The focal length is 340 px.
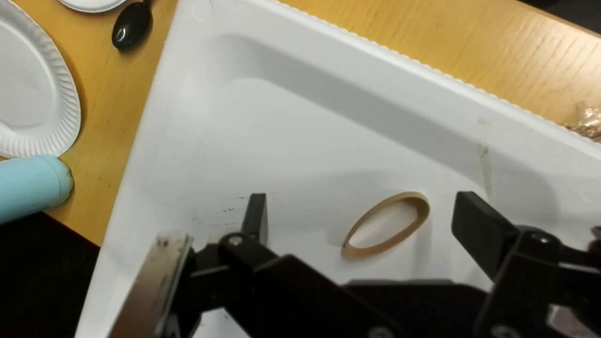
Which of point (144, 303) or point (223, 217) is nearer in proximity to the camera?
point (144, 303)

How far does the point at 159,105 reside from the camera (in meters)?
0.222

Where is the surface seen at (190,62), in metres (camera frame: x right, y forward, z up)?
(-0.068, 0.213, 0.066)

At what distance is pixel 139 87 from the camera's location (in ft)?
1.317

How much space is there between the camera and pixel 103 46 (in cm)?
40.4

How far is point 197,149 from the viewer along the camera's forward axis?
22.5cm

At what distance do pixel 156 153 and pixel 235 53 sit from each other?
0.280 ft

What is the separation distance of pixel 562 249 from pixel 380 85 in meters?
0.110

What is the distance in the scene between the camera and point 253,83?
0.683 ft

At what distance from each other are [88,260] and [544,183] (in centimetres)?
53.4

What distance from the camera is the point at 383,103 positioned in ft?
0.618

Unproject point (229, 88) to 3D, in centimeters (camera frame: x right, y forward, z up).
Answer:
(-4.4, 21.2, 5.1)

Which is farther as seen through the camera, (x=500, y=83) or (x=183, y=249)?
(x=500, y=83)

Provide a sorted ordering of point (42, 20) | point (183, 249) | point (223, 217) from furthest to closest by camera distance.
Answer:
point (42, 20) → point (223, 217) → point (183, 249)

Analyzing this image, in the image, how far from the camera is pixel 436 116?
180mm

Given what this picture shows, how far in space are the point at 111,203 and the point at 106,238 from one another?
21.1cm

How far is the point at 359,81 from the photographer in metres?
0.190
